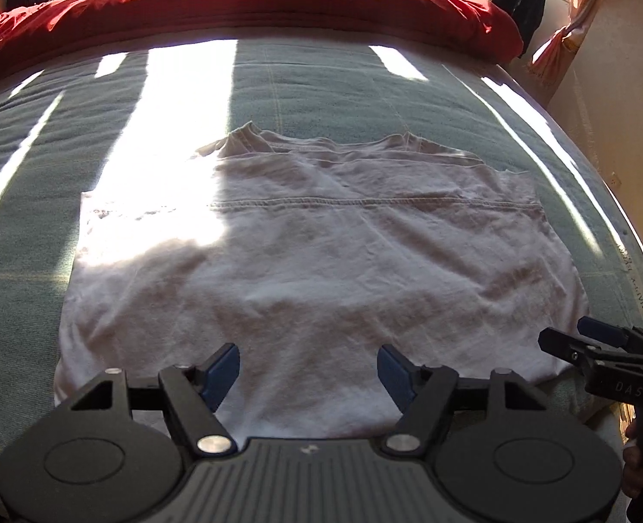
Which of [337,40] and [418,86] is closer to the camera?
[418,86]

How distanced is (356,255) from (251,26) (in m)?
0.651

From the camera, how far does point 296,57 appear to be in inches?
18.78

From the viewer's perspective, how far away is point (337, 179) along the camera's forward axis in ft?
0.941

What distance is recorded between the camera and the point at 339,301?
0.698 feet

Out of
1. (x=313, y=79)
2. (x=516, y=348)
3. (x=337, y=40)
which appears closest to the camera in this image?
(x=516, y=348)

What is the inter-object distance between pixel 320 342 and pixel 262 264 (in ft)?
0.220

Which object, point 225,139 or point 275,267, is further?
point 225,139

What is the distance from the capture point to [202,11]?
52.5cm

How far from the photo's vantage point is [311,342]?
0.198 meters

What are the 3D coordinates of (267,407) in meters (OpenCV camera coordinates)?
(-0.031, 0.085, 0.175)

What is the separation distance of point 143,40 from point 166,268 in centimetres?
64.2

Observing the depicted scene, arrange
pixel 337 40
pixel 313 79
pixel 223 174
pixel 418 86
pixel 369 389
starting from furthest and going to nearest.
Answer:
pixel 337 40 → pixel 418 86 → pixel 313 79 → pixel 223 174 → pixel 369 389

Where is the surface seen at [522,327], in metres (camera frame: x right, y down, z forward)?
(0.169, 0.053, 0.229)

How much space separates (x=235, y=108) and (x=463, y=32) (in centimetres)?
73.2

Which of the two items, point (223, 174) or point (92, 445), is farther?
point (223, 174)

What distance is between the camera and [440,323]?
217 millimetres

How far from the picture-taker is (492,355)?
0.211 meters

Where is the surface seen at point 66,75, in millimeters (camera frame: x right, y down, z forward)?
(-486, -371, 396)

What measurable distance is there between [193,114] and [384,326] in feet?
1.045

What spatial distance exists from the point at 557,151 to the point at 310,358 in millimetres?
635

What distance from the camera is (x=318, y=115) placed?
36.2 centimetres

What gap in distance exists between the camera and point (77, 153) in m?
0.274
